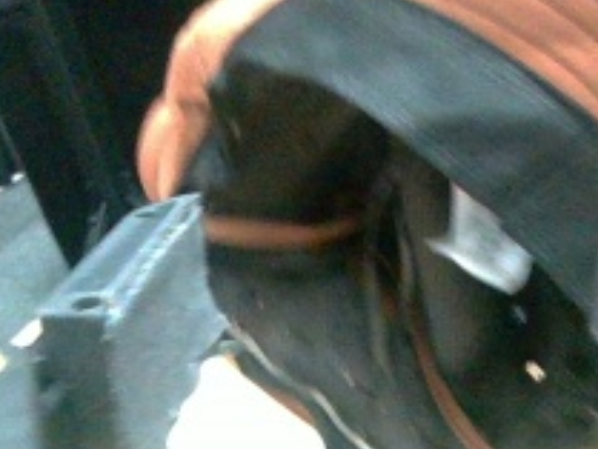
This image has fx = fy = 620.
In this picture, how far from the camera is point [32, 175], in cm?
151.7 cm
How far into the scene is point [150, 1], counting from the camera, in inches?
55.2 in
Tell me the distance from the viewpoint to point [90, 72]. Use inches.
58.2 in
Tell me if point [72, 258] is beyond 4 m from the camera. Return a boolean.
false
